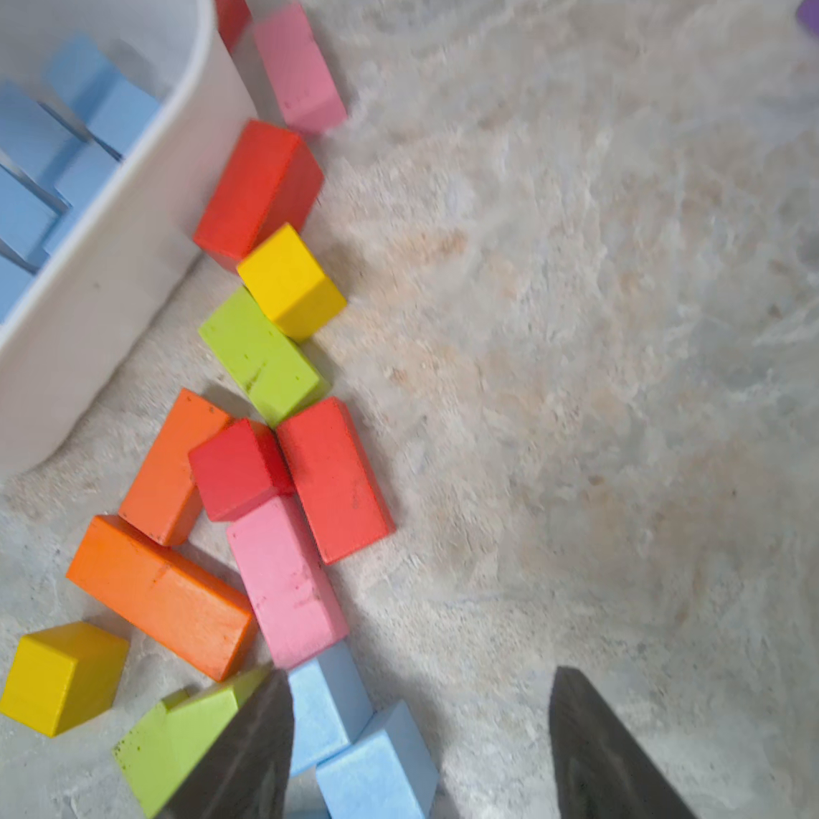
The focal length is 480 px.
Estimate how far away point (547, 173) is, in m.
0.225
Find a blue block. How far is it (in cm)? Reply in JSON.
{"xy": [334, 709], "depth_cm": 17.2}
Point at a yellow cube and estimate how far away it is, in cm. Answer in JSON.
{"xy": [71, 659], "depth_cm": 19.6}
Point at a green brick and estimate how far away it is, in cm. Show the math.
Position in the image: (262, 360)
Endpoints: (219, 307), (302, 409)
Span in pixels = sqrt((302 - 219)^2 + (409 - 307)^2) = 132 px
Physical span: about 6.3 cm
Distance = focal length * physical span / span in pixels = 480 * 6.3 / 132 = 22.9 cm
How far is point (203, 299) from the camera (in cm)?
24.7
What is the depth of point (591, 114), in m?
0.226
